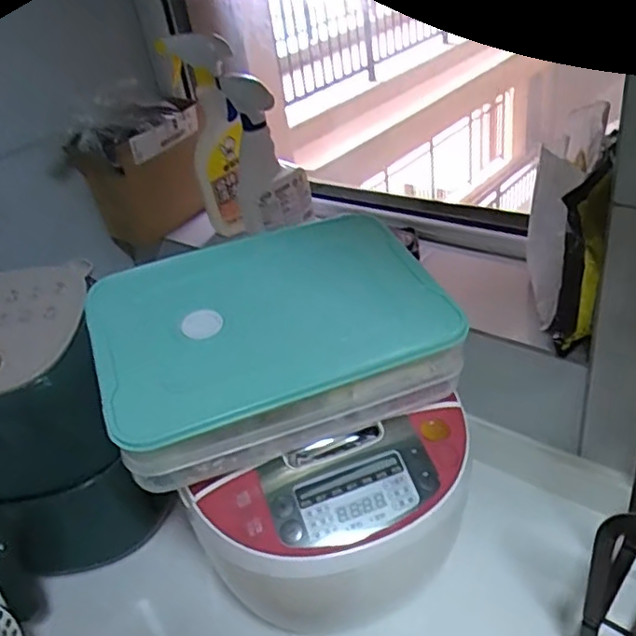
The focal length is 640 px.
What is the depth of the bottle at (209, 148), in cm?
85.6
